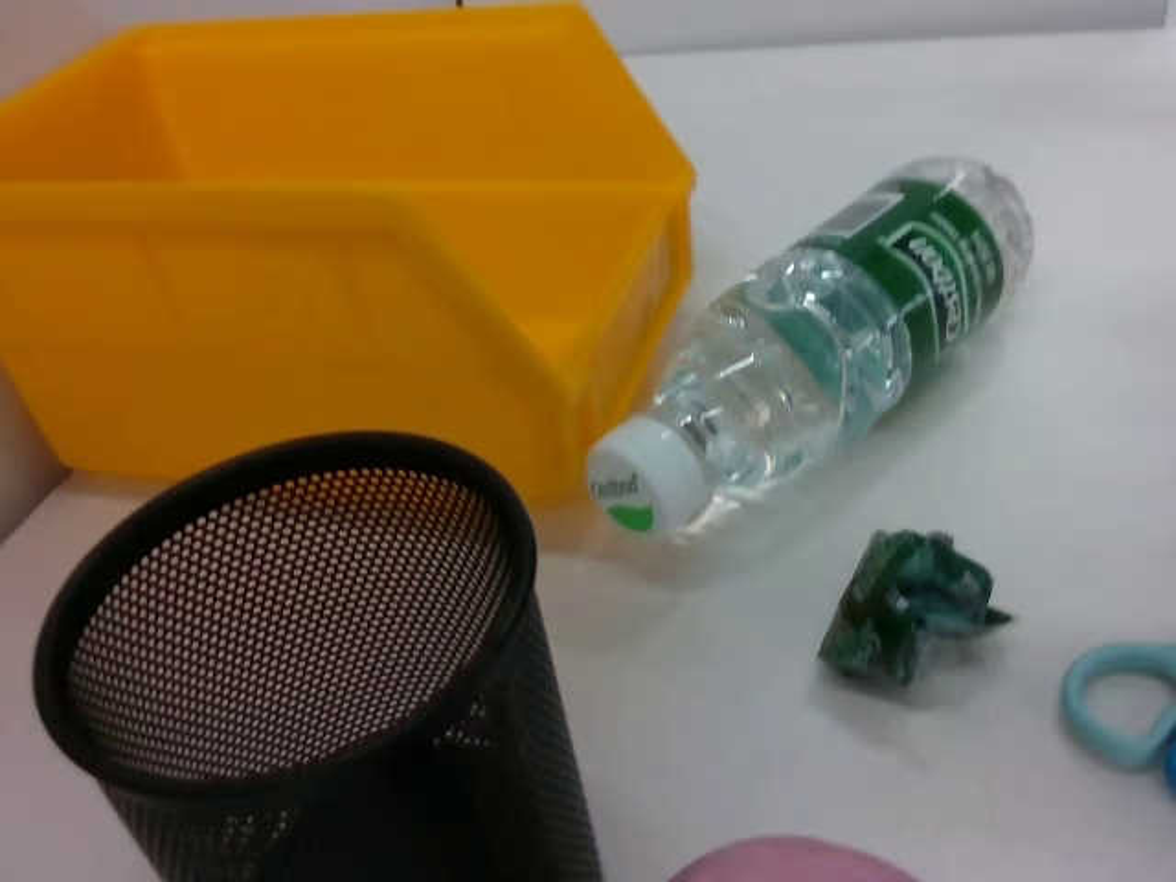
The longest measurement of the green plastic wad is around 1.7 in.
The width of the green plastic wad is 1.1 in.
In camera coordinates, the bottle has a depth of 12.5 in.
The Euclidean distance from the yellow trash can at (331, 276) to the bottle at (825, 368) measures 5.5 in.
